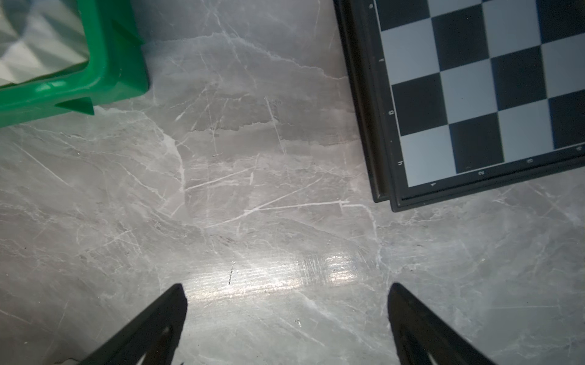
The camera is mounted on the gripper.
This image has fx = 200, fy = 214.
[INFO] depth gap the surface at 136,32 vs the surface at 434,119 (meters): 0.033
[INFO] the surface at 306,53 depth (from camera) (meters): 0.185
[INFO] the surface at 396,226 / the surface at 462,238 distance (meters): 0.064
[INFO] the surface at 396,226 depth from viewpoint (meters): 0.195
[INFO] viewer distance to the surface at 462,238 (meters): 0.194
